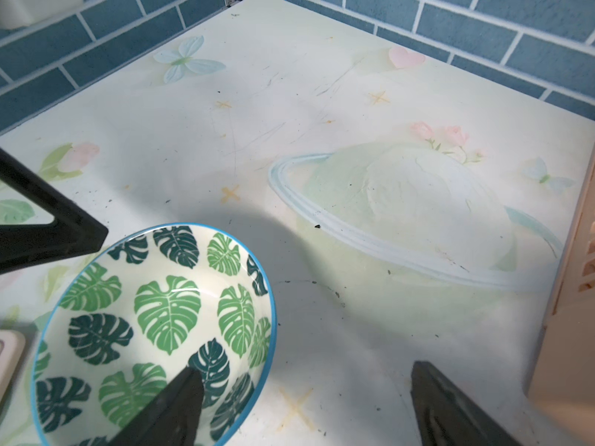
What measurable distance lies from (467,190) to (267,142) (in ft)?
0.709

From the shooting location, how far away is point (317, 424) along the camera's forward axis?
0.164 meters

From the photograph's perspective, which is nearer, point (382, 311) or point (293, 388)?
point (293, 388)

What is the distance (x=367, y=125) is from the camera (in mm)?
302

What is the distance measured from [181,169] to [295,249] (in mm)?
158

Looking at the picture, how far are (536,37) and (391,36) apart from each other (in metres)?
0.180

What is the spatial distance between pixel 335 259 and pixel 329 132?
152 millimetres

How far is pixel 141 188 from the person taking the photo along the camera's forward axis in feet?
0.885

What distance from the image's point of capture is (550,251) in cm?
21.5

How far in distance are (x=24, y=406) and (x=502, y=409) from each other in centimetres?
33.2

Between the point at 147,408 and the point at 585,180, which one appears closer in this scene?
the point at 147,408

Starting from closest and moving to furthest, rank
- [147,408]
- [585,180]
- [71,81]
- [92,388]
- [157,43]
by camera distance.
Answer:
[147,408] → [92,388] → [585,180] → [71,81] → [157,43]

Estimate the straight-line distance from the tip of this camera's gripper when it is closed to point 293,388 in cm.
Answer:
9.9

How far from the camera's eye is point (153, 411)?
0.228ft

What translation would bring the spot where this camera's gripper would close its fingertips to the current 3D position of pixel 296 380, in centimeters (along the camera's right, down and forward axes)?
(-0.2, 5.2, 8.3)

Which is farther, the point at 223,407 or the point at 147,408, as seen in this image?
the point at 223,407

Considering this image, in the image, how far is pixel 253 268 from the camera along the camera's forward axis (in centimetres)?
15.3

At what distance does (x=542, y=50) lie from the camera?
0.300 metres

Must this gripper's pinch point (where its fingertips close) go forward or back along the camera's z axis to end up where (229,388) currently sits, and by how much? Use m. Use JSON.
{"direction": "forward", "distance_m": 0.064}

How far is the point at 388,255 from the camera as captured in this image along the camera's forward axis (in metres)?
0.220

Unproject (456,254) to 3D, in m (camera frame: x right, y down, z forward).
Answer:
(0.139, 0.026, 0.217)

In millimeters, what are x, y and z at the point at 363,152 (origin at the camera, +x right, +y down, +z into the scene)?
(74, -73, 281)

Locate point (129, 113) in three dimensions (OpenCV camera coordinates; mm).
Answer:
(-219, -133, 333)

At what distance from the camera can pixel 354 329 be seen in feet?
0.627

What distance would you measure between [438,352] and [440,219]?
0.111 m

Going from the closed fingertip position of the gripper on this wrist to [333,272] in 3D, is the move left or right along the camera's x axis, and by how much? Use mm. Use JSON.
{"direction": "right", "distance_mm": 30}

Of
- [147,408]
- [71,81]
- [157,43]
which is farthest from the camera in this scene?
[157,43]
